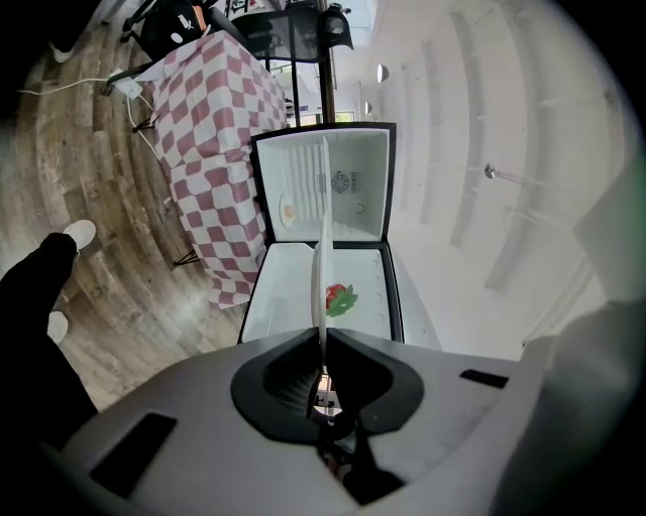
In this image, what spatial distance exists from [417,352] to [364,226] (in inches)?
24.09

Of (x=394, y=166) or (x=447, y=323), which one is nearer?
(x=394, y=166)

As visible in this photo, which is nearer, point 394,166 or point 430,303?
point 394,166

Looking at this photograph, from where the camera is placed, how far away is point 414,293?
1.928 meters

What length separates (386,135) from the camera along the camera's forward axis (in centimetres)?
36.0

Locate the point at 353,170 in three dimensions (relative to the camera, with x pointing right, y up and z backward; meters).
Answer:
(0.137, 0.366, -0.601)

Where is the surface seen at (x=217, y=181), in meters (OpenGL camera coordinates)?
(-0.323, 0.228, -0.391)

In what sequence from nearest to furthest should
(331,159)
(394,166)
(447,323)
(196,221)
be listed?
(394,166), (196,221), (331,159), (447,323)

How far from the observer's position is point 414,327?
1.634 metres

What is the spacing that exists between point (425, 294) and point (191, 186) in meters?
2.546

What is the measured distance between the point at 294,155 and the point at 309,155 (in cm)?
6.7

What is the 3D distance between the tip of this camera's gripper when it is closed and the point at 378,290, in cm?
35.3

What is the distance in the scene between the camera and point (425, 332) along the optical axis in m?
1.566

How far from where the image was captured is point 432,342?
1.474 metres

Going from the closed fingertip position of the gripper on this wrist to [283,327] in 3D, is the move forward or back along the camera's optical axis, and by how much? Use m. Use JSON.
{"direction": "forward", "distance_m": 0.275}

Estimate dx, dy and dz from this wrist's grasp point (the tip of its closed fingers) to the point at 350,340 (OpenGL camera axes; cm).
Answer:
(0.9, 0.2, 2.5)

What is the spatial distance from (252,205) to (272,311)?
36.5 centimetres

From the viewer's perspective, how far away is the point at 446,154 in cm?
227.2

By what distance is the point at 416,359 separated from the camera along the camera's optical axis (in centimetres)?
5.6

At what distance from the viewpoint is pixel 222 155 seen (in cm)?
34.5

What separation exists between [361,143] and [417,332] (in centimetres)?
203.2

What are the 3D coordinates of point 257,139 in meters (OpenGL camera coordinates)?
(-0.206, 0.373, -0.398)

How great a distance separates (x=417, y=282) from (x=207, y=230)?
2.450 meters

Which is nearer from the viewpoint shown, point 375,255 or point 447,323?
point 375,255

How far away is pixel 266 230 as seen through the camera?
0.584 m

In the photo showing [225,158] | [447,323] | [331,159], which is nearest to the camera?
[225,158]

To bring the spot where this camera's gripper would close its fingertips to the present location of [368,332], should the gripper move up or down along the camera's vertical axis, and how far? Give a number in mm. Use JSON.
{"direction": "down", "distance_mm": 146}
